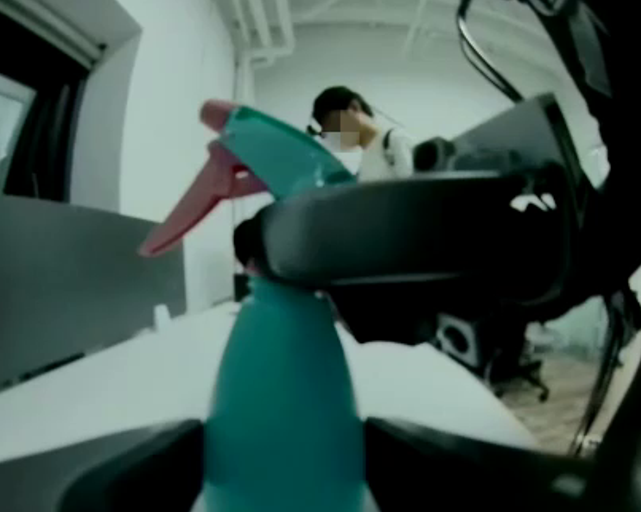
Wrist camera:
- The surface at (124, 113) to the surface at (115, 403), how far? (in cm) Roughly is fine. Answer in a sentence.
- In the real scene, the surface at (124, 113) and the surface at (115, 403) are separated by 79cm, point to point.
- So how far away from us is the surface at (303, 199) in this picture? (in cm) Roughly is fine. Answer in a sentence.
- In this image, the depth of the surface at (303, 199) is roughly 6cm.
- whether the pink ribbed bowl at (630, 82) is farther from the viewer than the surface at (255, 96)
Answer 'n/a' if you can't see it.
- n/a
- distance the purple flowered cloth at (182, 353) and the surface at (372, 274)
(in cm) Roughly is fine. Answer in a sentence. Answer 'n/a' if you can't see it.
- n/a
